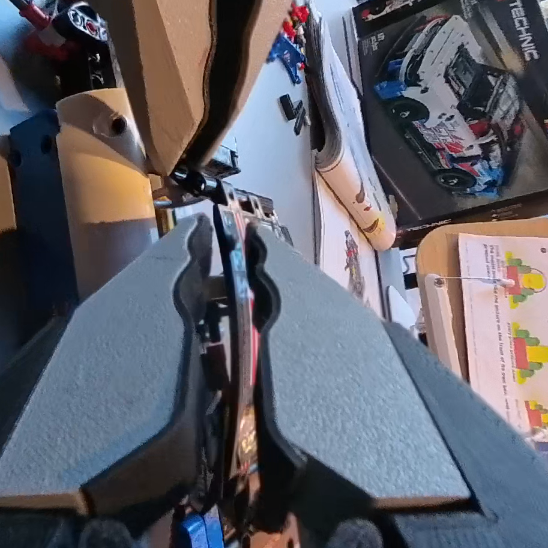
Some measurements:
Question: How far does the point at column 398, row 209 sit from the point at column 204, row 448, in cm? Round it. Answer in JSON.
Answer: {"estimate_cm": 63}

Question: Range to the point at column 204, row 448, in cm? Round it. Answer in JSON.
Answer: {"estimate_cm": 14}

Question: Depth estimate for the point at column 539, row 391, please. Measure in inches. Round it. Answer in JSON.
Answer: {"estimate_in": 23}

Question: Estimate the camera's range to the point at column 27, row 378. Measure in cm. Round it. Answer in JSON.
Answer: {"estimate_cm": 8}

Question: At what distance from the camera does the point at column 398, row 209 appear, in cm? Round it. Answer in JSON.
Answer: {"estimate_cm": 72}

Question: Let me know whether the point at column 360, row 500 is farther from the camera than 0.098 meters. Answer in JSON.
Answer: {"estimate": false}

